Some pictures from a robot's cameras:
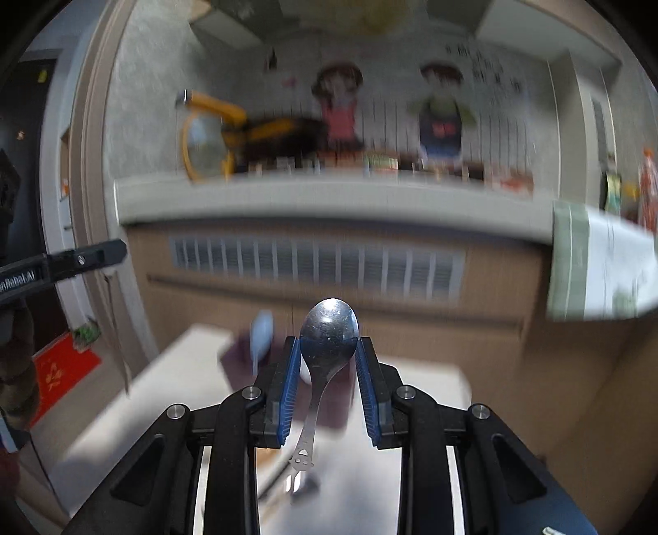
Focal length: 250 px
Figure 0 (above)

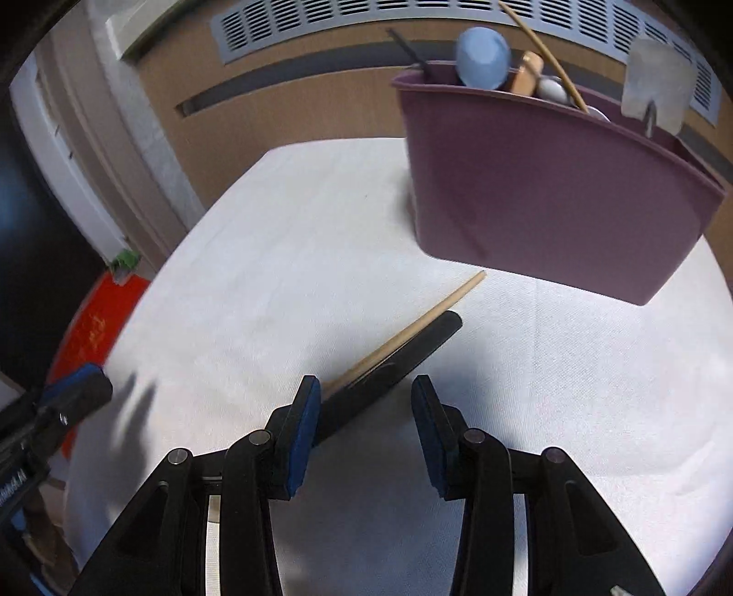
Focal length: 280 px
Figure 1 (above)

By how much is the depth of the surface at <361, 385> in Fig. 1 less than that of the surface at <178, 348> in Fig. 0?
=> 346 millimeters.
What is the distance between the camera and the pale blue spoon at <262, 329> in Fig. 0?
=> 356 millimeters.
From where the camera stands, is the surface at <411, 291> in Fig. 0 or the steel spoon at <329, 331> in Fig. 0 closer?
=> The steel spoon at <329, 331> in Fig. 0.
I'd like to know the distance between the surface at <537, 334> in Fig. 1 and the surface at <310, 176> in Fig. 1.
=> 235 millimeters.
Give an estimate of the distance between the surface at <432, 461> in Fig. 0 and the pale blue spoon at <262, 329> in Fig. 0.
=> 333 millimeters.
